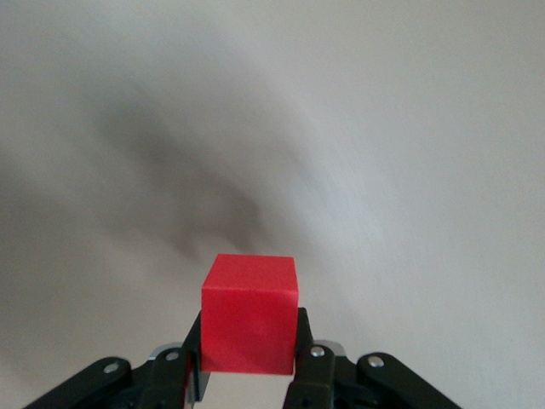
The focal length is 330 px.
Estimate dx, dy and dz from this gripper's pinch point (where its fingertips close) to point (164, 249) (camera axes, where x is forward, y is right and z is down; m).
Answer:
(0.065, -0.066, -0.030)

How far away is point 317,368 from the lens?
0.349 feet

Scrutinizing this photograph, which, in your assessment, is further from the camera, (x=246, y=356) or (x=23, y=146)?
(x=23, y=146)

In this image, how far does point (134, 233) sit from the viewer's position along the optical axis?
0.227 meters

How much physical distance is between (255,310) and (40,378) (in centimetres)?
23.0

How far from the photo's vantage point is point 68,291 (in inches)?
9.18

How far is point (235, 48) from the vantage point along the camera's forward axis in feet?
0.681

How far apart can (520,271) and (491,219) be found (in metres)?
0.045

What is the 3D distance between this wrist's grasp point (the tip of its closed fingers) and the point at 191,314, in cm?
9.0

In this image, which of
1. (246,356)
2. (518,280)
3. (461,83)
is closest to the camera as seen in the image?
(246,356)

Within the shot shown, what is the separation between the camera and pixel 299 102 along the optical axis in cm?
21.3

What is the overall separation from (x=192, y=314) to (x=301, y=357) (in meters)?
0.142

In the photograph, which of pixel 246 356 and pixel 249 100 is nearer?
pixel 246 356

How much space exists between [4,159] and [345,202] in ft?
0.755

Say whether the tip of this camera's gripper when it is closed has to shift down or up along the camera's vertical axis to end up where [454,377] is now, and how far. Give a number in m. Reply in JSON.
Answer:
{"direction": "down", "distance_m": 0.069}

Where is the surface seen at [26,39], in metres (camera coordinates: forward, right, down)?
(0.206, -0.156, -0.105)

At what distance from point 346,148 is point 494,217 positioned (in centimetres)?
11.4

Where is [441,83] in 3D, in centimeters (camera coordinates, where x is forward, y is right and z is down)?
(21.0, 10.7, -7.9)

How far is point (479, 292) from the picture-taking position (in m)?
0.234

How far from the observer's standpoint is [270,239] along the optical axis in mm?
228

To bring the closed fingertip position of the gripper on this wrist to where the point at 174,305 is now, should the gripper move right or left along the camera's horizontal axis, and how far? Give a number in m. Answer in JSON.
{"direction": "left", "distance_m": 0.061}

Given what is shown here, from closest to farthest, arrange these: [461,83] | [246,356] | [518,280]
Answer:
[246,356] → [461,83] → [518,280]

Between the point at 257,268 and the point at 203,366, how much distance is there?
1.67 inches

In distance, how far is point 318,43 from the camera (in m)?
0.207

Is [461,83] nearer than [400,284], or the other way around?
[461,83]

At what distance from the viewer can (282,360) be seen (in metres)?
0.120

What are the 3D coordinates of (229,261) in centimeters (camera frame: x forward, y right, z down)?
(14.1, -1.9, 2.4)
